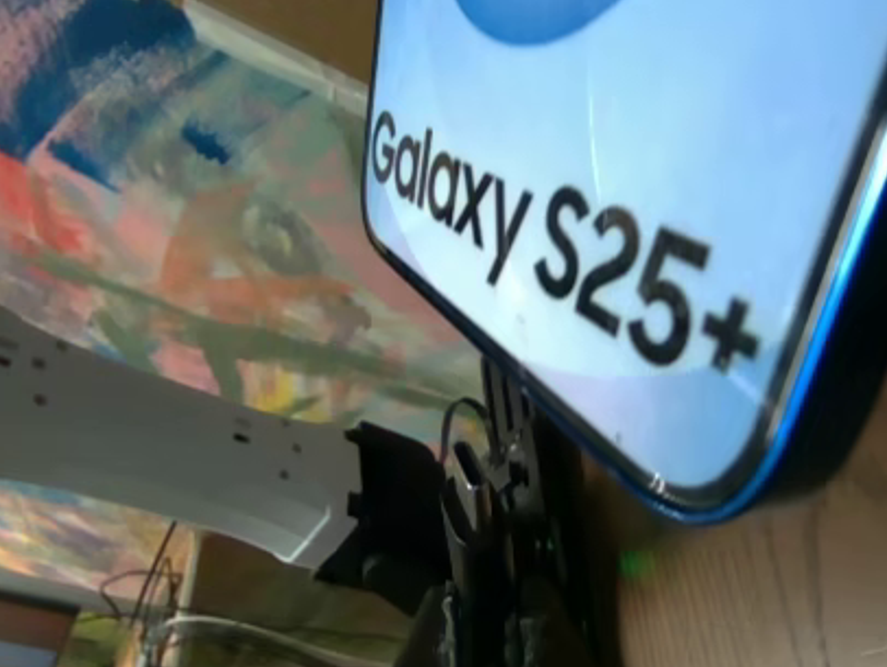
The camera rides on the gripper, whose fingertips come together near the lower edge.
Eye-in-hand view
With the gripper as reference, the phone sits to the right.
